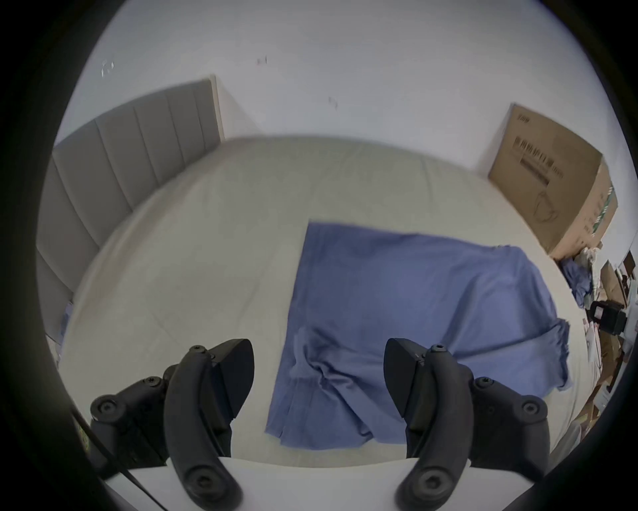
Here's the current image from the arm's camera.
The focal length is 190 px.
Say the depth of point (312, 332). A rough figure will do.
~215 mm

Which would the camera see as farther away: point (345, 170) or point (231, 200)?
point (345, 170)

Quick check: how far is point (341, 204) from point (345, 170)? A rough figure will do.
~181 mm

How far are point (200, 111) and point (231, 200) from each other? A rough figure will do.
~650 mm

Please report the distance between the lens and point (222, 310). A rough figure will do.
~227 mm

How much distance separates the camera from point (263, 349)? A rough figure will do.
~199 mm

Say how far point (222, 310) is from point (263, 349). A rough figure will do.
~79 mm

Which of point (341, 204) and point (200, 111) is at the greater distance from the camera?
point (200, 111)

